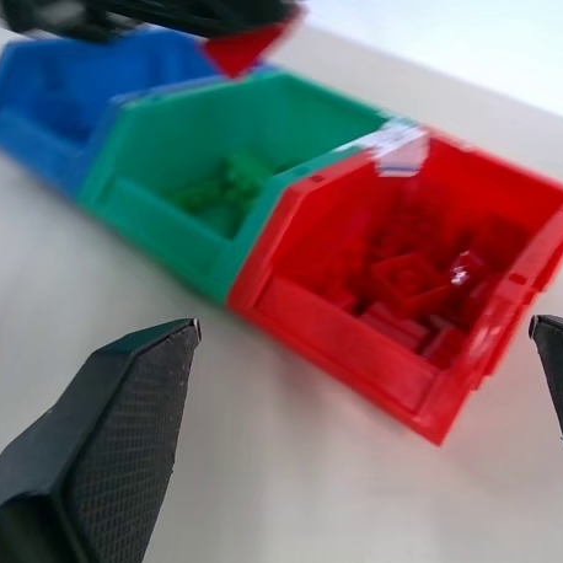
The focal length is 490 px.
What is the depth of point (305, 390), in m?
0.239
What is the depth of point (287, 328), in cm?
23.3
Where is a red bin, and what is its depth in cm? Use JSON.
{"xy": [402, 283], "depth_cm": 26.2}
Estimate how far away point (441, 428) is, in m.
0.202
